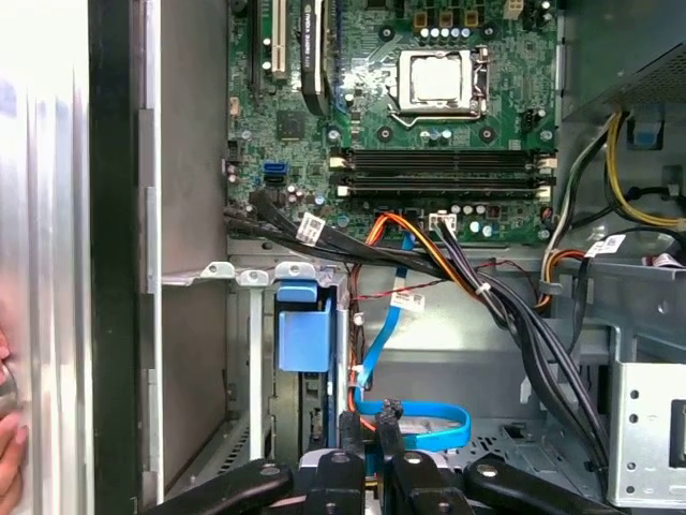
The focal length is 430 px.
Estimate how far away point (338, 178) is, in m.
0.301
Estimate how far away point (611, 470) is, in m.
0.177
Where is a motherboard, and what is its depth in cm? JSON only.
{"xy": [408, 107], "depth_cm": 31.0}
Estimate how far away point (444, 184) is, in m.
0.306
